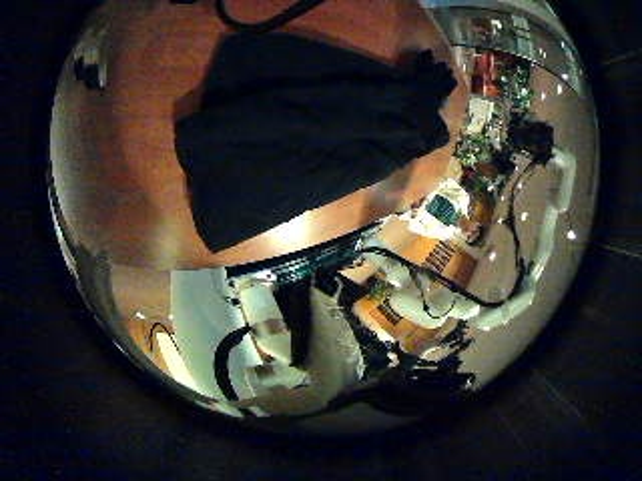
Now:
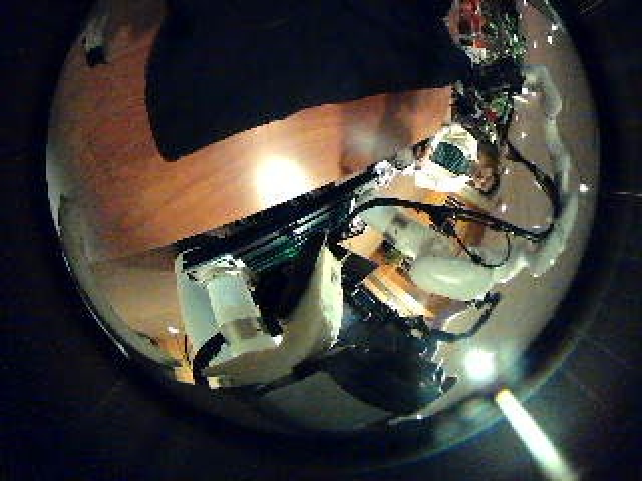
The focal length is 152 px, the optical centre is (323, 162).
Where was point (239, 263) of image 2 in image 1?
[271, 277]
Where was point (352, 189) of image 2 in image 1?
[359, 232]
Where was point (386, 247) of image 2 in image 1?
[373, 282]
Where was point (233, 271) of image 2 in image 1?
[265, 283]
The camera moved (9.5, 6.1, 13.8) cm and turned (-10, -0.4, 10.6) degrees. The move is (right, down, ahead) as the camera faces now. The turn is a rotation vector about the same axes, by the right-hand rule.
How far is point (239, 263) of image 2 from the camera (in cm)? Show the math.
In image 1: (271, 277)
Lens distortion: too large to triangulate
Depth by eye ≈ 26.4 cm
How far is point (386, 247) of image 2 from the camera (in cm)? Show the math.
In image 1: (373, 282)
Lens distortion: too large to triangulate
Depth by eye ≈ 399.3 cm
